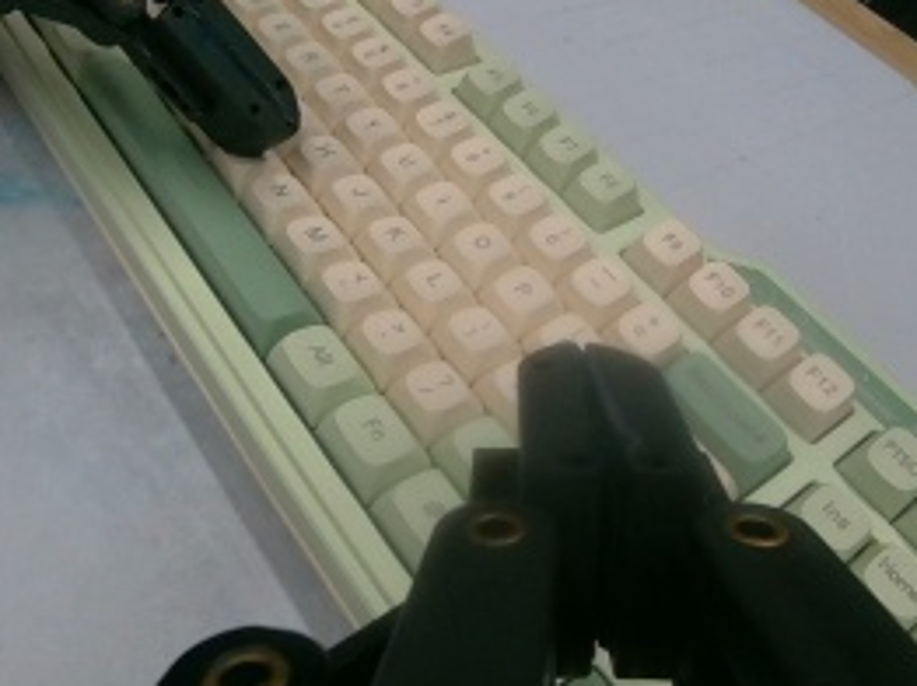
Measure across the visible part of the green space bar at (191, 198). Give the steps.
Physical span ≈ 1.8 cm
Edges: (166, 218), (219, 178)
Span in pixels = √((219 − 166)² + (218 − 178)²) = 66 px
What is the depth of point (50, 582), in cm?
16.3
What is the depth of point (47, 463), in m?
0.179
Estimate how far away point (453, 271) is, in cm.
20.9
